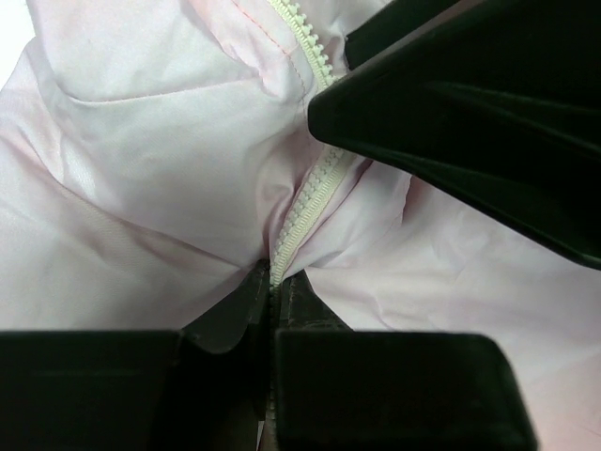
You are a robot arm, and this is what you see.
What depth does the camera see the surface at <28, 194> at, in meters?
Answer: about 0.116 meters
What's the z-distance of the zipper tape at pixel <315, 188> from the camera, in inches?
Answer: about 5.0 inches
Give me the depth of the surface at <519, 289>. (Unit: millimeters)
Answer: about 195 millimeters
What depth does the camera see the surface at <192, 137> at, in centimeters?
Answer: about 10.7 centimeters
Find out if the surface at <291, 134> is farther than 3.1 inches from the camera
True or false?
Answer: true
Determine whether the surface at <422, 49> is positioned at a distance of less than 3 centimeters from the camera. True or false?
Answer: false
